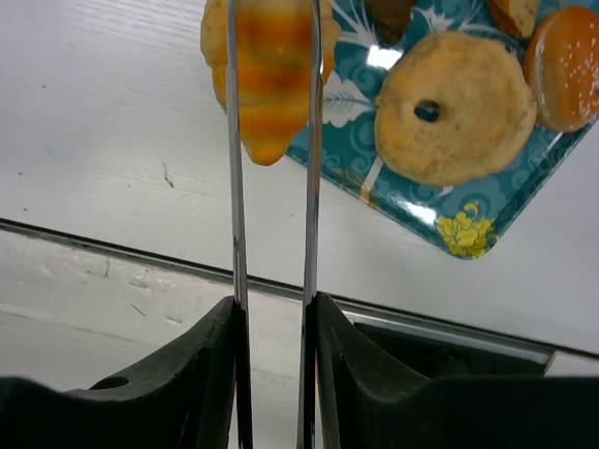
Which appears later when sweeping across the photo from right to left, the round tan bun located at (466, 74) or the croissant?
The croissant.
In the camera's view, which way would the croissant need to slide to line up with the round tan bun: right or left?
Right.
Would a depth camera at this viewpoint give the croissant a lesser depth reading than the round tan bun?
Yes.
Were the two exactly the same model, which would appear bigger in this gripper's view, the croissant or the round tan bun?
The croissant.
